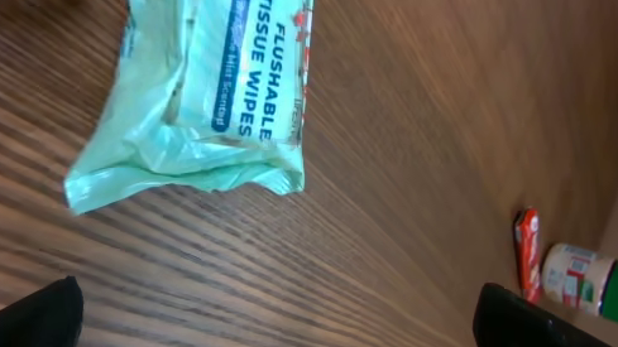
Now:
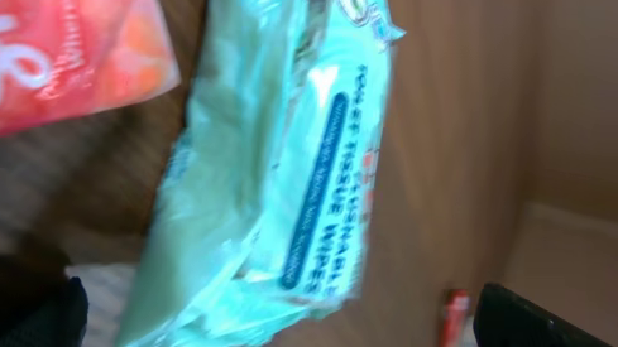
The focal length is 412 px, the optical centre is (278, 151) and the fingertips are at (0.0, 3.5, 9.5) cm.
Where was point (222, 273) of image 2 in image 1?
[150, 114]
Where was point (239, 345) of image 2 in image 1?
[184, 184]
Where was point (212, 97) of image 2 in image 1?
out of view
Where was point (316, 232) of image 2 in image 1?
[239, 78]
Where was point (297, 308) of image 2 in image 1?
[234, 150]
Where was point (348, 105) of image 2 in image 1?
out of view
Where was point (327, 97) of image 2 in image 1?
out of view
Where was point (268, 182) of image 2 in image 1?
[183, 34]
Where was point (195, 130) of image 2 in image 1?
[135, 11]
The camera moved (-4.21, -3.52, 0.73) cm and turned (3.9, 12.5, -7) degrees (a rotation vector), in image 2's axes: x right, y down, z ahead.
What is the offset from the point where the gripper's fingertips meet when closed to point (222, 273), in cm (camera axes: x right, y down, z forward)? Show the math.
Match in image 1: (150, 114)
Lens distortion: small
Without the rotation = (150, 114) rotated by (-3.9, -12.5, 7) degrees = (48, 117)
Disparity in x = 48 − 222 = -174 px
Pixels from centre = 48 − 278 = -230 px
Depth = (focal length × move right − pixels from centre × move ahead) / disparity = (412 × (-4.21) − (-230) × 0.73) / (-174) = (-1734.52 − (-167.9)) / (-174) = -1566.62 / (-174) = 9.0 cm
Right of the camera = (x − centre x) × depth / focal length = (222 − 278) × 9.0 / 412 = -1.2 cm
Down from the camera = (y − centre y) × depth / focal length = (273 − 151) × 9.0 / 412 = 2.7 cm
From the fingertips = (right, down, depth) − fingertips = (-1.2, 2.7, 9.0) − (0.0, 3.5, 9.5) = (-1.2, -0.8, -0.5) cm
Would closing now pinch that exact spot? yes
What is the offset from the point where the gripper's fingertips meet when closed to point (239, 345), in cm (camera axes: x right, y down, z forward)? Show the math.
Match in image 1: (184, 184)
Lens distortion: small
Without the rotation = (184, 184) rotated by (-3.9, -12.5, 7) degrees = (76, 198)
Disparity in x = 76 − 239 = -163 px
Pixels from centre = 76 − 278 = -202 px
Depth = (focal length × move right − pixels from centre × move ahead) / disparity = (412 × (-4.21) − (-202) × 0.73) / (-163) = (-1734.52 − (-147.46)) / (-163) = -1587.06 / (-163) = 9.7 cm
Right of the camera = (x − centre x) × depth / focal length = (239 − 278) × 9.7 / 412 = -0.9 cm
Down from the camera = (y − centre y) × depth / focal length = (345 − 151) × 9.7 / 412 = 4.6 cm
From the fingertips = (right, down, depth) − fingertips = (-0.9, 4.6, 9.7) − (0.0, 3.5, 9.5) = (-0.9, 1.1, 0.2) cm
Would closing now pinch that exact spot? maybe
